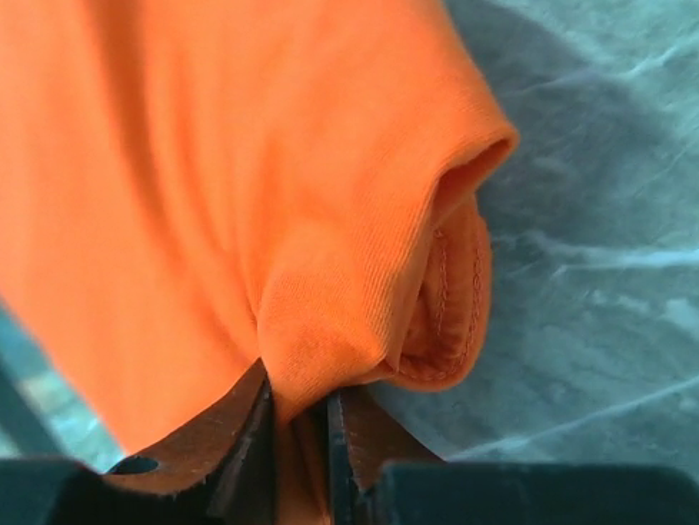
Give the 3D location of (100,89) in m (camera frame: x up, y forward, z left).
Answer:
(0.053, 0.172, 0.077)

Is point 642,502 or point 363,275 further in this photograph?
point 363,275

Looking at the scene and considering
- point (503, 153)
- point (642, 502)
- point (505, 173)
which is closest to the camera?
point (642, 502)

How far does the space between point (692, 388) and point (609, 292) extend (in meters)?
0.024

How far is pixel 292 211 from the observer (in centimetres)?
13.2

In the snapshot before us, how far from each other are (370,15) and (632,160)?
0.057 meters

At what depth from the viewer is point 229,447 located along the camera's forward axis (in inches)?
3.19

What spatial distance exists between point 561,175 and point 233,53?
3.28 inches

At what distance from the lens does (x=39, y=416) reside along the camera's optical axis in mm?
452

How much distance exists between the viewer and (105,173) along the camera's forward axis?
0.189 m

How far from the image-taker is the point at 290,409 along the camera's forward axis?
0.115 metres

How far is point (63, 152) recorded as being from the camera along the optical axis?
210 millimetres

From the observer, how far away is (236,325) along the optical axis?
168mm

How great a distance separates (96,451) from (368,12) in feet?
1.203

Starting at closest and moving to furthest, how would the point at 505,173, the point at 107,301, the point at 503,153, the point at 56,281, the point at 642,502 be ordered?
the point at 642,502 → the point at 503,153 → the point at 505,173 → the point at 107,301 → the point at 56,281

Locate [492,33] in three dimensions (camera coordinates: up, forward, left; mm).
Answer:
(45, 115, -28)

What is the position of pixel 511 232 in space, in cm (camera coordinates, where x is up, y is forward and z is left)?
(0.6, 12.6, -3.5)

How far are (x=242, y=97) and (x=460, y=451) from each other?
0.366 ft

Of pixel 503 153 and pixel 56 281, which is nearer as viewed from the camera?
pixel 503 153

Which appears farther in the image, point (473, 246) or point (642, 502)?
point (473, 246)

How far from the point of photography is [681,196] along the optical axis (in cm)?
10.3

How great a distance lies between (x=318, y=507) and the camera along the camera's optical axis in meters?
0.124

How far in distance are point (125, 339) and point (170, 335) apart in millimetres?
36
